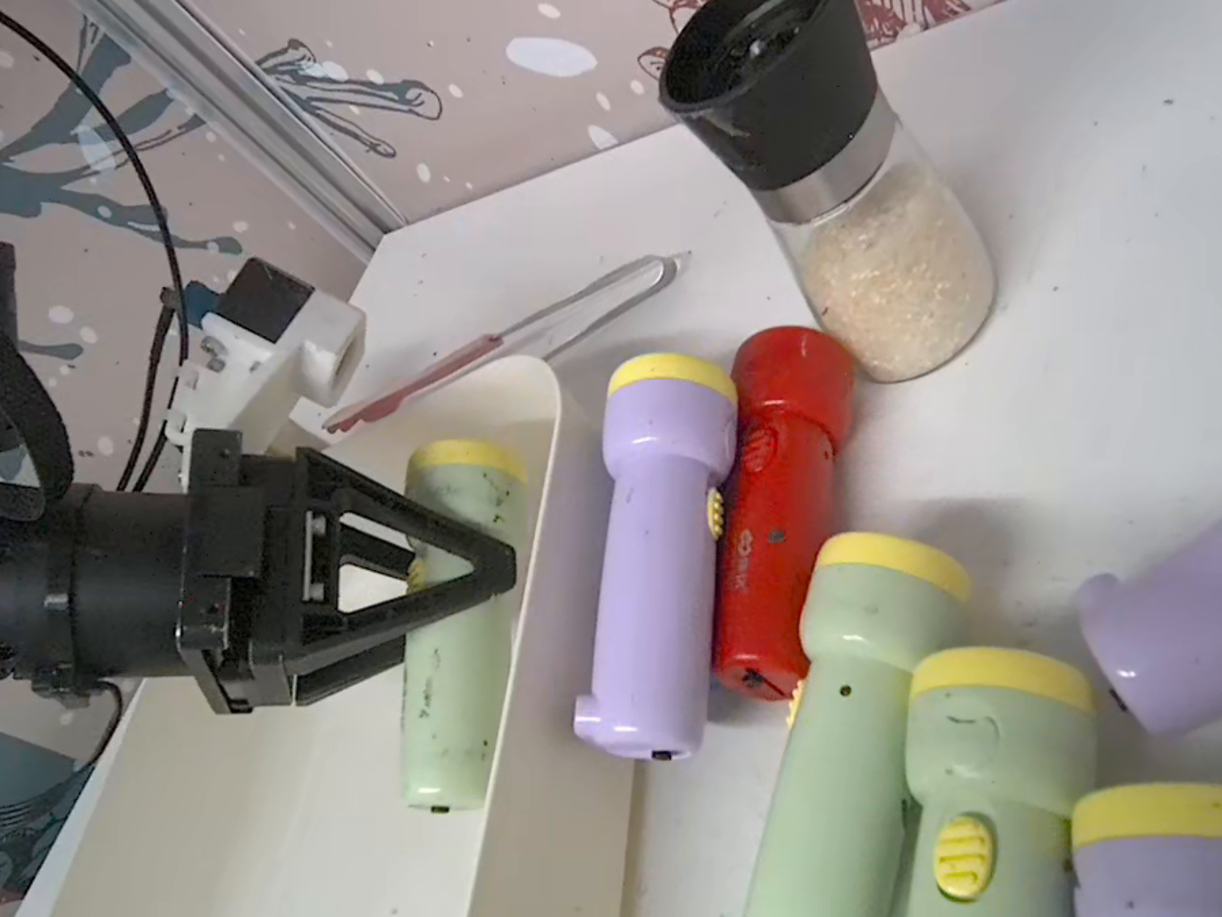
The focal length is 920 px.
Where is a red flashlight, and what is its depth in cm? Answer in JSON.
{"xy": [794, 369], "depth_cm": 32.4}
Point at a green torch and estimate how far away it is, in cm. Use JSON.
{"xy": [1002, 709], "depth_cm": 21.8}
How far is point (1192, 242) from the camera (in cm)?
29.7
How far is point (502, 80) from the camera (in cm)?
62.5
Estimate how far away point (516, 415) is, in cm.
37.2
